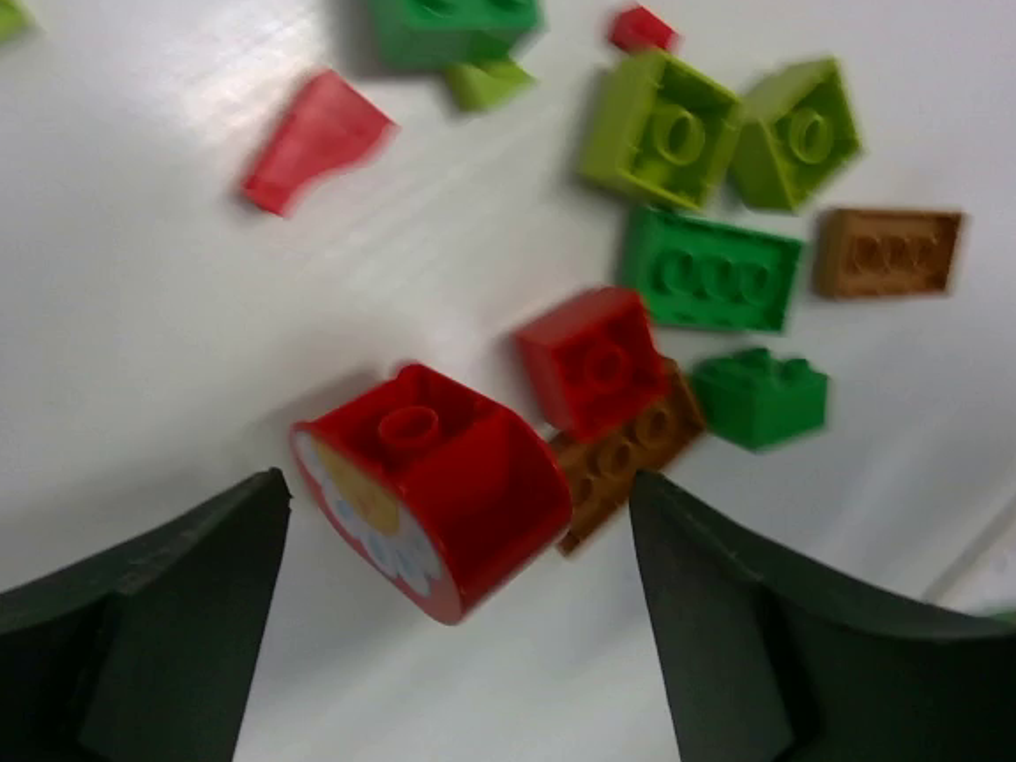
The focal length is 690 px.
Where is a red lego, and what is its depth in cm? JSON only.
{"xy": [435, 481], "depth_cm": 13.6}
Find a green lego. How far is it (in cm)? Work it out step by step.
Pixel: (801, 131)
Opposite edges: (772, 74), (808, 198)
Apparent size = √((808 - 772)² + (198 - 74)²) = 129 px
True size ≈ 3.7 cm
Depth = focal length × true size / apparent size = 690 × 3.7 / 129 = 19.8 cm
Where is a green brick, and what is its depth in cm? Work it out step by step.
Pixel: (714, 276)
Opposite edges: (697, 326), (719, 224)
Apparent size = √((719 - 697)² + (326 - 224)²) = 104 px
True size ≈ 3.1 cm
Depth = focal length × true size / apparent size = 690 × 3.1 / 104 = 20.6 cm
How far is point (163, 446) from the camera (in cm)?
16.7
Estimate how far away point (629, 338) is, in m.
0.194
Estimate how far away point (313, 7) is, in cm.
15.4
